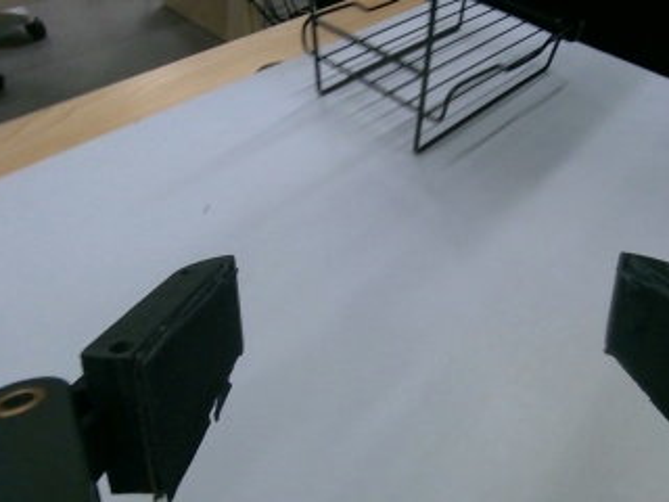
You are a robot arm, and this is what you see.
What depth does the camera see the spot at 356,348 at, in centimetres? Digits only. 23.1
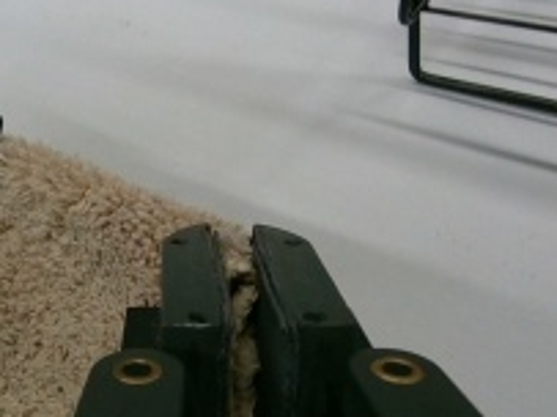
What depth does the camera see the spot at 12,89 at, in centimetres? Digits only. 29.5
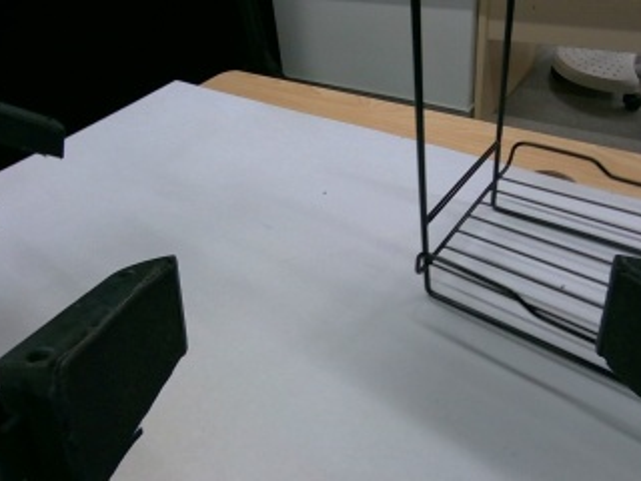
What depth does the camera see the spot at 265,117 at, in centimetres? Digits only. 54.3
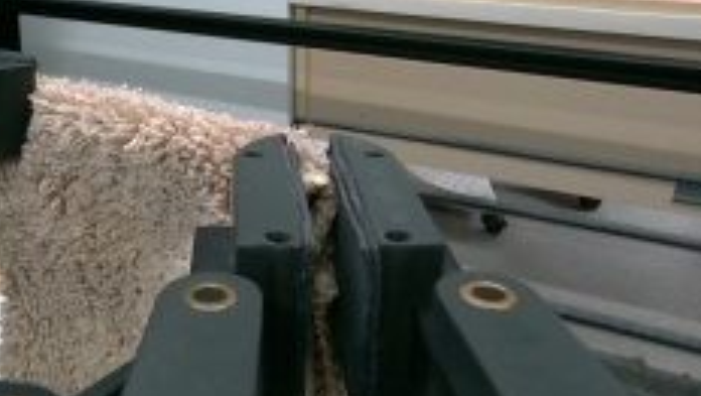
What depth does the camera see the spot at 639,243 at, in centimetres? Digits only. 190.7
